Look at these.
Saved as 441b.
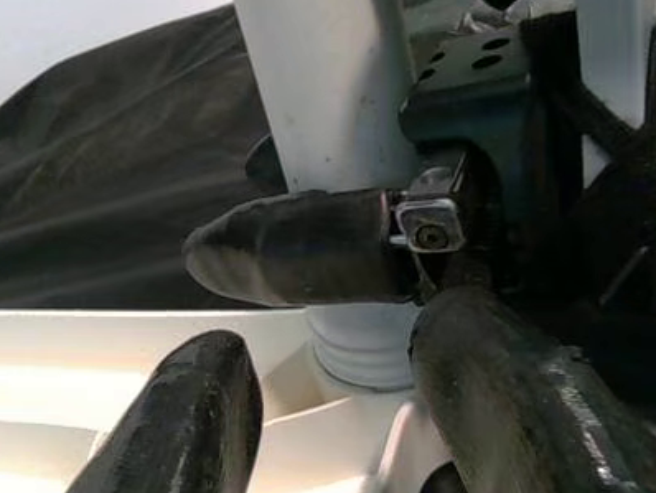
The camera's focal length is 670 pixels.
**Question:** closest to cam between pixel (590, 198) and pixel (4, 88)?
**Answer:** Pixel (590, 198)

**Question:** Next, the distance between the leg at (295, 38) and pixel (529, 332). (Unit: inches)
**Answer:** 3.2 in

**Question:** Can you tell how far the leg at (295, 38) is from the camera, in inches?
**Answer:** 5.3 in

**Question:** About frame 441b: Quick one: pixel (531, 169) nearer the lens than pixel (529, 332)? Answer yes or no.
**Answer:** No

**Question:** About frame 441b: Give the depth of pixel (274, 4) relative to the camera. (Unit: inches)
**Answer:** 5.2 in

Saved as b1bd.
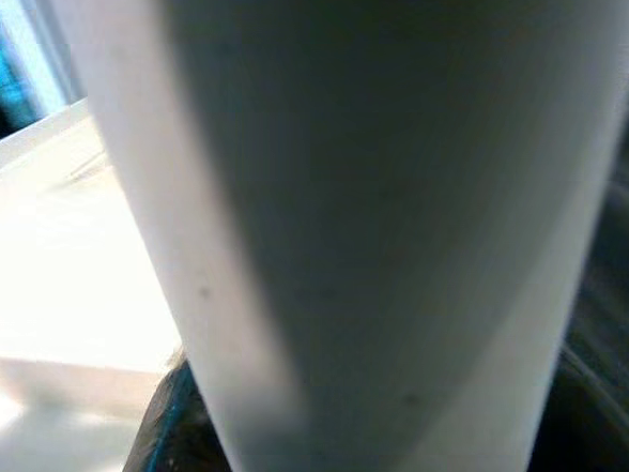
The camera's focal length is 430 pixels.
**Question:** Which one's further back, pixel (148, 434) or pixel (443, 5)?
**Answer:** Pixel (148, 434)

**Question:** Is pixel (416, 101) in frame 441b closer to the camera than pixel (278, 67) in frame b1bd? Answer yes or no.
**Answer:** No

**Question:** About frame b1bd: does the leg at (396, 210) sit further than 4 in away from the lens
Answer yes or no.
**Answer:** No

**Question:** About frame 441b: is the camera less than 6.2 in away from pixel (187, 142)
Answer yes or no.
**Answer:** No

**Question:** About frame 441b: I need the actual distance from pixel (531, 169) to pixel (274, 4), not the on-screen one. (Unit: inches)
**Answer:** 2.3 in

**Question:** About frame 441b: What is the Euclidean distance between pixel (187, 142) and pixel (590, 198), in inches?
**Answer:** 11.3 in

